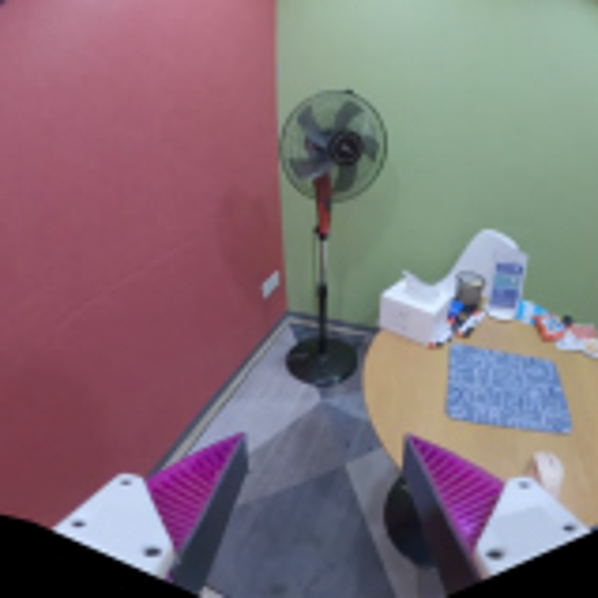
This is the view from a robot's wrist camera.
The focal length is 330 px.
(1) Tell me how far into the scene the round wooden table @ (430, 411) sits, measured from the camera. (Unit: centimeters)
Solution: Its depth is about 57.7 cm.
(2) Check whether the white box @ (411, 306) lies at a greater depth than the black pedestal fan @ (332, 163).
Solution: No
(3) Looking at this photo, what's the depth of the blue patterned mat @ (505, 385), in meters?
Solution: Close to 0.603 m.
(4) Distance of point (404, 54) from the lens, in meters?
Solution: I'd say 1.184 m.
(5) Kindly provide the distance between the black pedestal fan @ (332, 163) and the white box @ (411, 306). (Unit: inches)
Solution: Close to 26.5 in.
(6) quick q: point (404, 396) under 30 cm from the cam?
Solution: No
